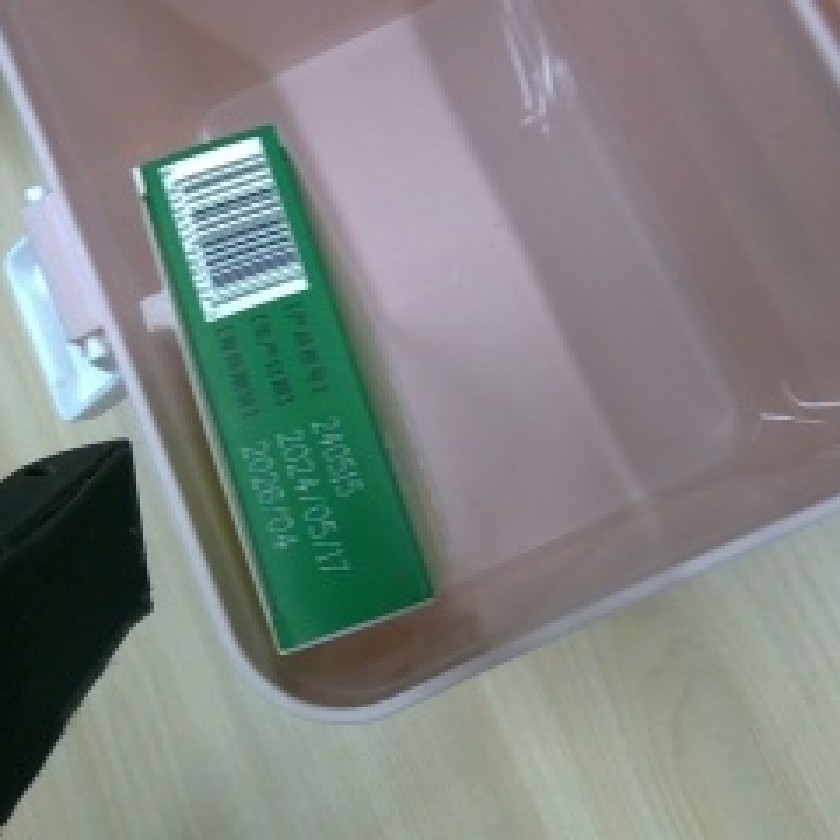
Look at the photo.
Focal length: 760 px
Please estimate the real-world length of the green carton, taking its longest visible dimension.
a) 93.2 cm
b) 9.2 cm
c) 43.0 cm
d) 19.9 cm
b
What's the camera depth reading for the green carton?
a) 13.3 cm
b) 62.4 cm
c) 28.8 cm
a
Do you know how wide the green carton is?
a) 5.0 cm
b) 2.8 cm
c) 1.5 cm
b
